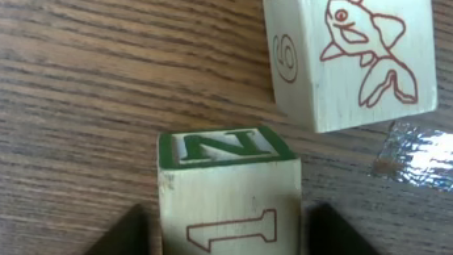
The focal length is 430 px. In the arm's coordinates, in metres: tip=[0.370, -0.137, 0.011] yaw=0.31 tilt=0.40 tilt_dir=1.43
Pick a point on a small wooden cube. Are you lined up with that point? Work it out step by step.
Small wooden cube: pixel (230, 172)
Spot straight below the gripper: (232, 225)
Offset right in the image ≈ -0.001 m
Offset up in the image ≈ 0.015 m
Image right, in the arm's axes = (cos(yaw), sin(yaw)) = (cos(0.31), sin(0.31)) = (0.952, 0.305)
Image up, in the arm's axes = (-sin(yaw), cos(yaw)) = (-0.305, 0.952)
Move = offset right * image right + offset up * image up = -0.001 * (0.952, 0.305) + 0.015 * (-0.305, 0.952) = (-0.006, 0.014) m
New position = tip + move = (0.370, -0.137) + (-0.006, 0.014) = (0.364, -0.123) m
Distance to move = sqrt((-0.006)^2 + 0.014^2) = 0.015 m
Lined up (within 0.02 m)? 0.015 < 0.02, so yes
